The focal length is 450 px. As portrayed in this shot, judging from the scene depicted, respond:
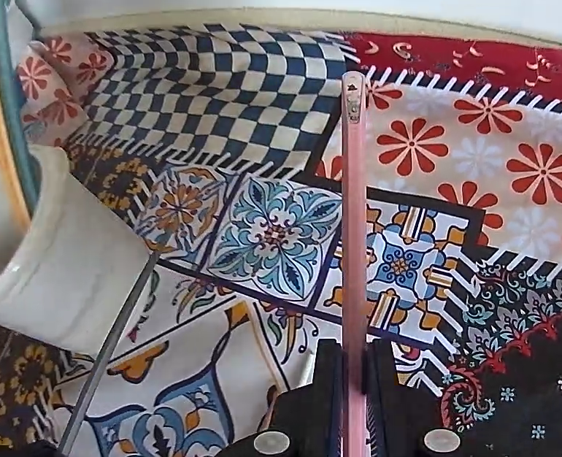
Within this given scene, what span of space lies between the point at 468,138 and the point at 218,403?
19.0 centimetres

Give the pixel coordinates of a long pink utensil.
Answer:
[356,199]

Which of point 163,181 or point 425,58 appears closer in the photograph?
point 425,58

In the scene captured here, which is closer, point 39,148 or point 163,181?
point 39,148

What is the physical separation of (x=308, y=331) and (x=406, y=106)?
142 mm

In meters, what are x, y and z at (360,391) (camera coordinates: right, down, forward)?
(0.020, 0.042, 0.110)

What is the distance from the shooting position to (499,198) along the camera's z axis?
206 millimetres

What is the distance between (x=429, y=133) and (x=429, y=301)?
0.10 metres

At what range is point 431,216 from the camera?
21.3cm

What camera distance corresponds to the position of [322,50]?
0.27 m

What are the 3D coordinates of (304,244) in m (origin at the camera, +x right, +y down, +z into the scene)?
(0.012, 0.008, 0.228)

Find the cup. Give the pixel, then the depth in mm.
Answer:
[46, 265], 177 mm

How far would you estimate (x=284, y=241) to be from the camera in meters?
0.23

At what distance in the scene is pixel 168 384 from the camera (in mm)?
219

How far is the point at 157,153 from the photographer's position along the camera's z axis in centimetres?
30.0

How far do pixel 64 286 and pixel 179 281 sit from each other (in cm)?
7.1

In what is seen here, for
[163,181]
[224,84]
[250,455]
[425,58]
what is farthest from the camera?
[224,84]

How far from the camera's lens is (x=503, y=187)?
0.21 meters

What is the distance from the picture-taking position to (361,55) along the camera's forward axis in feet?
0.83
